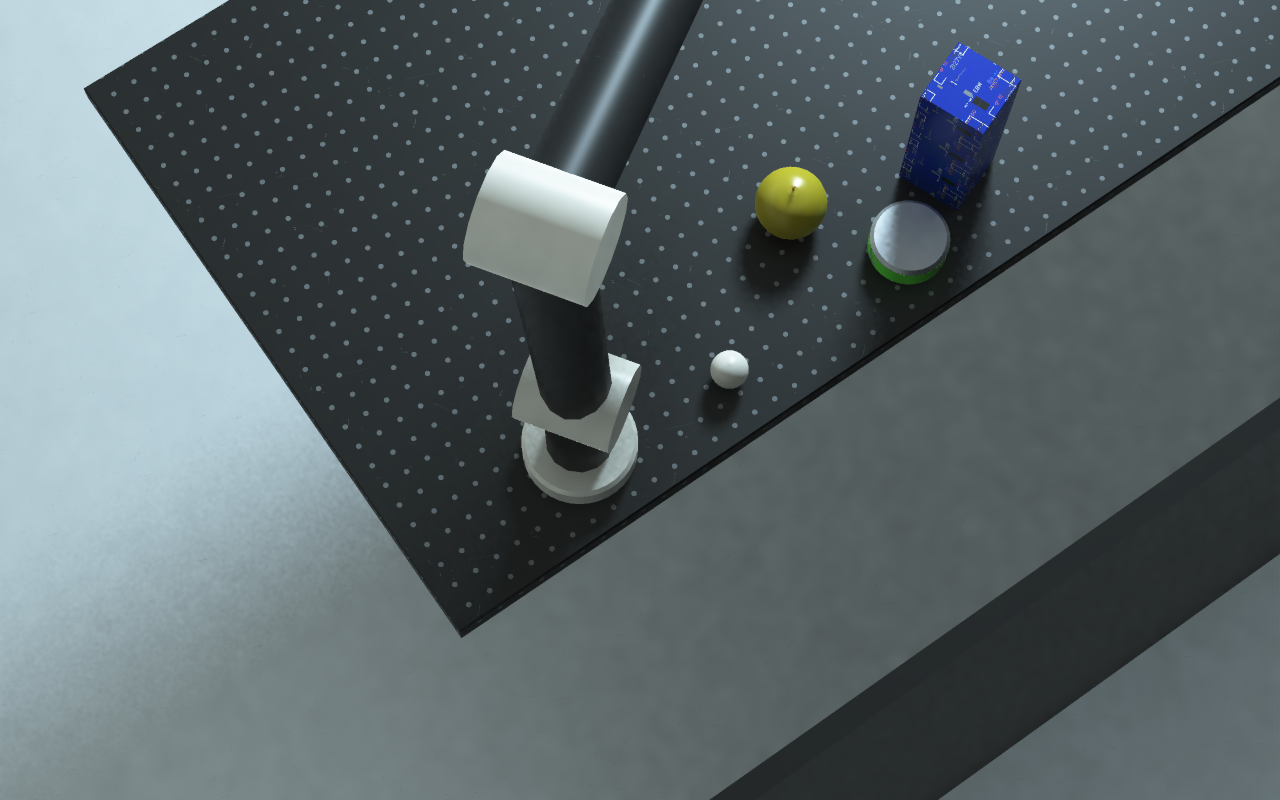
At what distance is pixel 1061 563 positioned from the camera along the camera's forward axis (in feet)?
6.37

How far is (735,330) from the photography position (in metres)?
2.62

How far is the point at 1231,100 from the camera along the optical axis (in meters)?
2.71

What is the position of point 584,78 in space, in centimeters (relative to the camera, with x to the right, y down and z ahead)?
(-4.4, -25.3, 195.6)

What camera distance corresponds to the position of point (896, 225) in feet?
8.60

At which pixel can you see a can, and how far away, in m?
(908,242), 2.616 m

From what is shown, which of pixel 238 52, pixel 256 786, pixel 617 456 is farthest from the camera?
pixel 256 786

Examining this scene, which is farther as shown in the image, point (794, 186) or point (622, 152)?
point (794, 186)

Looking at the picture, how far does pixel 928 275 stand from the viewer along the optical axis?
2.62 metres

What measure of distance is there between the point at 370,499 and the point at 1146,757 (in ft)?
4.46

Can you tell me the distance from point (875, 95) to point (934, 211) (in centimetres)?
16.3

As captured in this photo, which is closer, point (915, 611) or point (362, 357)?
point (362, 357)

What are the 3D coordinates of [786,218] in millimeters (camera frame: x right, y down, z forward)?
(153, -189, 2596)

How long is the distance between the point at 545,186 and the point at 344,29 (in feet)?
3.08

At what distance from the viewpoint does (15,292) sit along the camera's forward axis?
11.887 feet

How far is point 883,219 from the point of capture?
2.62 metres

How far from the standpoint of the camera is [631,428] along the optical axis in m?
2.55

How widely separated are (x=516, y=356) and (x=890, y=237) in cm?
41.3
